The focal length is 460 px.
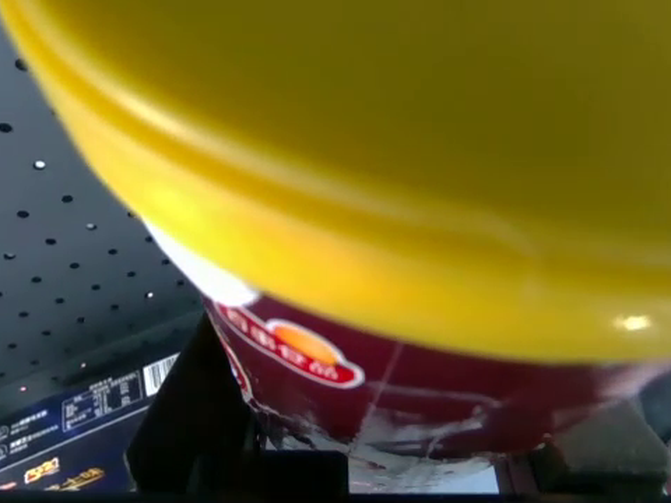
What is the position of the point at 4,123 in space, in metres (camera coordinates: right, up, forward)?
(-0.156, 0.060, 0.212)

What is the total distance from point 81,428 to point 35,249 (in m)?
0.108

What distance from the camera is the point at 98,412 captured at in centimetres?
26.1

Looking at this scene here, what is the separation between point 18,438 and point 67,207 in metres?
0.136

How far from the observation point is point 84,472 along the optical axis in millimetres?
276

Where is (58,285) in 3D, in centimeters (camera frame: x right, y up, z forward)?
(-18.1, -2.2, 29.3)

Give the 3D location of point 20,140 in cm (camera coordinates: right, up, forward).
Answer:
(-15.4, 5.4, 22.1)

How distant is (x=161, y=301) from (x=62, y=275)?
71 millimetres

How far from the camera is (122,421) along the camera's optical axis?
0.260 metres

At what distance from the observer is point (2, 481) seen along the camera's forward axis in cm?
25.1

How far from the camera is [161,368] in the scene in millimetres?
279

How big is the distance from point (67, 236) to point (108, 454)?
0.442 feet

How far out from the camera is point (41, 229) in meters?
0.260

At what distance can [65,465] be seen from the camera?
26.5 cm

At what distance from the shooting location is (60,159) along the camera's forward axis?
235 millimetres

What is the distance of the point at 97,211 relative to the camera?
0.266 m
